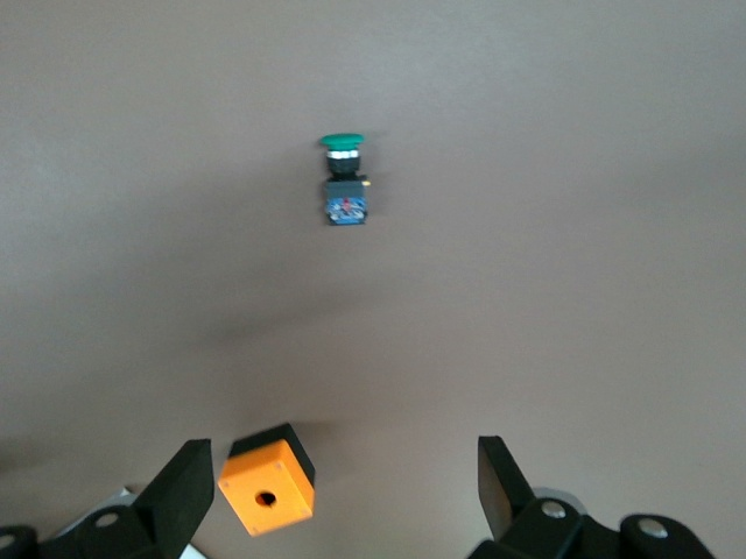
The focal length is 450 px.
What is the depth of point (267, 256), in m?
0.442
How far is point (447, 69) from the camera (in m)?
0.392
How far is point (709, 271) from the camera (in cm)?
46.6
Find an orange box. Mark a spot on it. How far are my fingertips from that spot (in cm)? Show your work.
Where the fingertips would meet: at (345, 445), depth ≈ 16.4 cm
Orange box: at (265, 482), depth ≈ 45.5 cm
Ahead = object depth - fingertip depth = 45.5 - 16.4 = 29.1 cm
Right of the fingertips ≈ -10.1 cm
Down from the fingertips ≈ 14.5 cm
Straight-line distance = √(ahead² + right² + down²) = √(29.1² + (-10.1)² + 14.5²) = 34.0 cm
